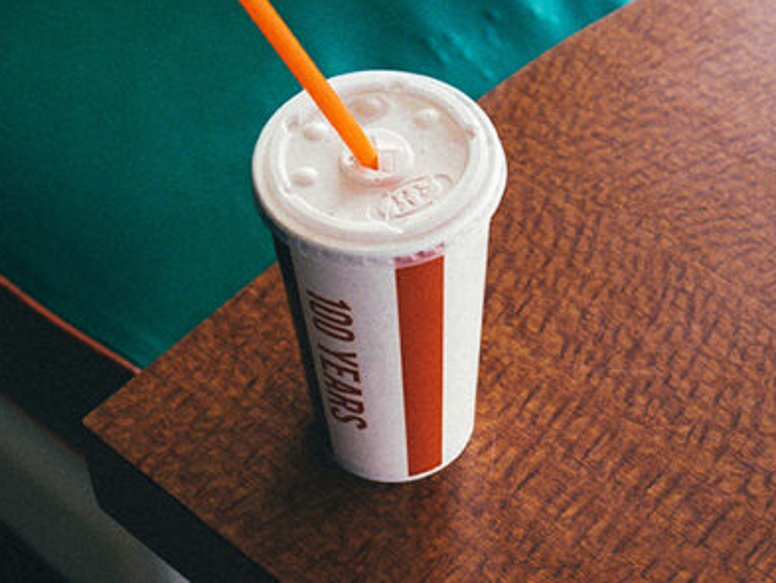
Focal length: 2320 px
the plastic lid measured width:
9.2 centimetres
real distance the white paper cup seen at (384, 261) to the plastic lid seen at (409, 172):
3.9 centimetres
distance camera to the plastic lid:
83.9 centimetres
